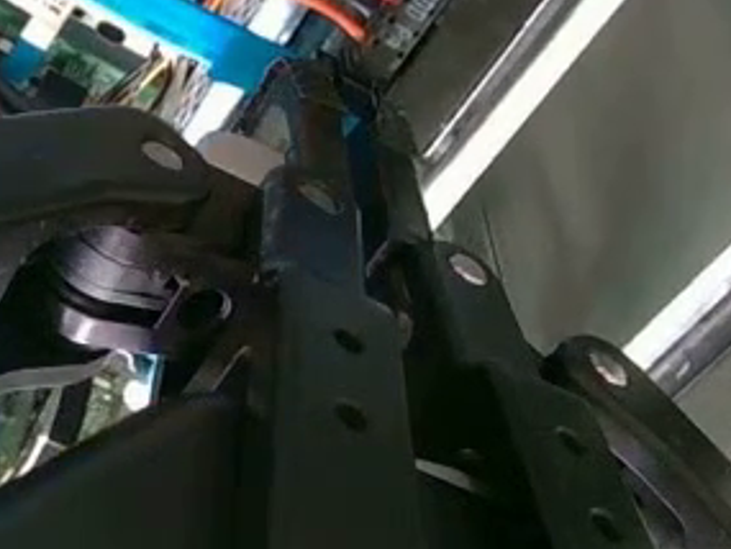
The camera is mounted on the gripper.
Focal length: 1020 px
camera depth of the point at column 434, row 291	121 millimetres.
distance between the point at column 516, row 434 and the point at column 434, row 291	30 millimetres.
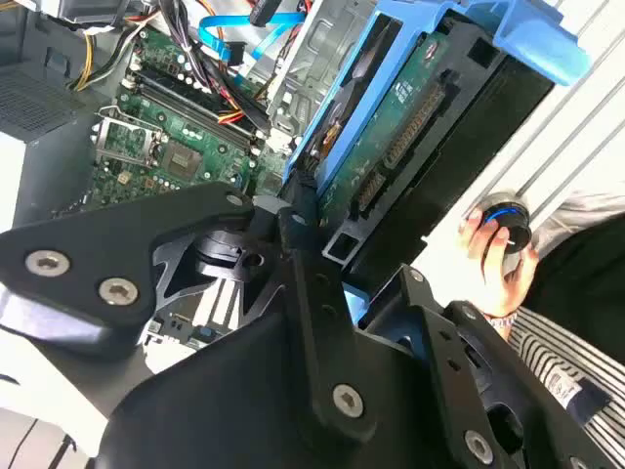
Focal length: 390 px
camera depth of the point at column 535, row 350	718 millimetres.
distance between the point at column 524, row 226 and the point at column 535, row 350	374 millimetres.
